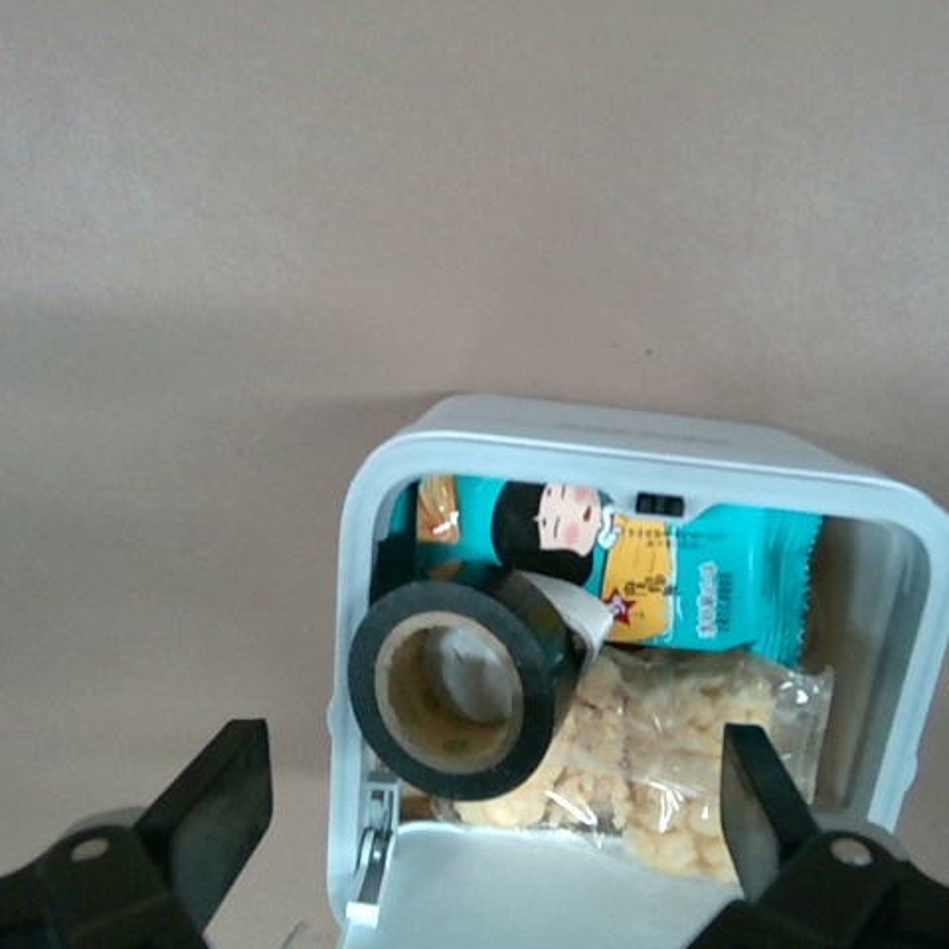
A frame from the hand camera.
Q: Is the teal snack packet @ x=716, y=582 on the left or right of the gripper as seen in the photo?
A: right
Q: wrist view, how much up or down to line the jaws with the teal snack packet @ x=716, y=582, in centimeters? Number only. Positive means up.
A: 3.5
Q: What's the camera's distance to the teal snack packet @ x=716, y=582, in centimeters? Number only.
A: 19.1
